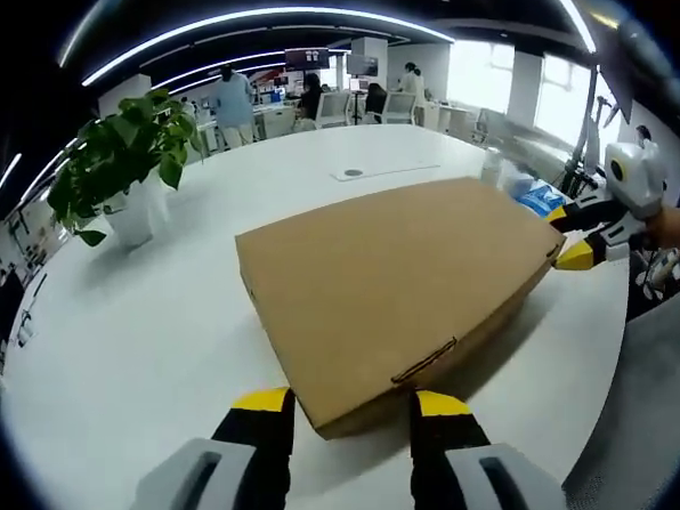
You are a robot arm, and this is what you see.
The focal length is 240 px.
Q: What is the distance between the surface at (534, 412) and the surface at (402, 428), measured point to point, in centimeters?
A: 13.1 centimeters
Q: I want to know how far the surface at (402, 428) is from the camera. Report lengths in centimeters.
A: 14.3 centimeters
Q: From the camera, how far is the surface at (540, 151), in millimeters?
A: 1410 millimeters
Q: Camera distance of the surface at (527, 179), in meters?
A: 0.404 meters
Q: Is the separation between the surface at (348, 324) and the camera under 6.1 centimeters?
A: no
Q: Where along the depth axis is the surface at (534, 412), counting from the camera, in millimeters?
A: 127 millimeters
